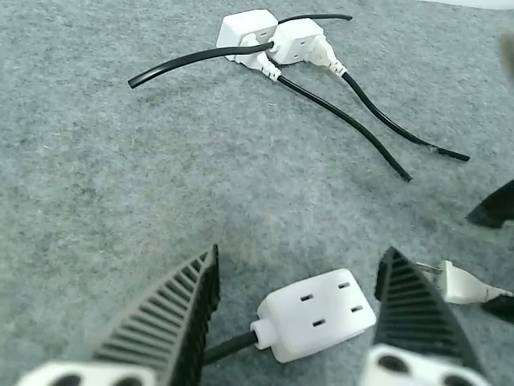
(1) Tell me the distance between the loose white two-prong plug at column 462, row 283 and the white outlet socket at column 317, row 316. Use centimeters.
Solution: roughly 10.2 cm
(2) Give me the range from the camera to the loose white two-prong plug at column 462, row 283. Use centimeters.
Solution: roughly 21.0 cm
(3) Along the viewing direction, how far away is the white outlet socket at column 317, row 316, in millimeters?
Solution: roughly 164 mm
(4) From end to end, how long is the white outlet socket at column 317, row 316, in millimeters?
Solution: roughly 56 mm
